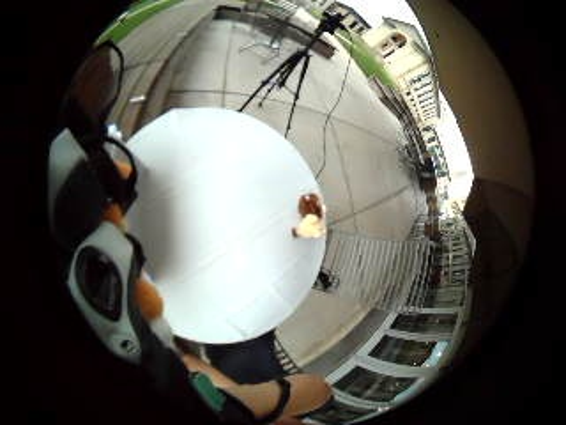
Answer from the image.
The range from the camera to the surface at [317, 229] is 16.6 inches.
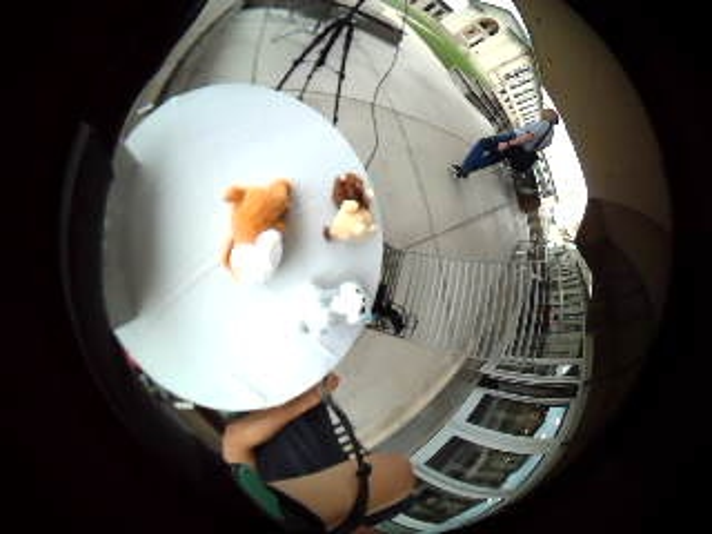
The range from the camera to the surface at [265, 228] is 9.7 inches.
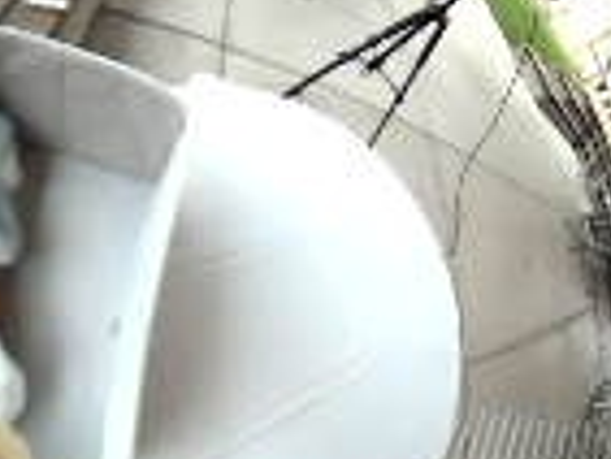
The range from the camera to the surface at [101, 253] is 13.6 inches.
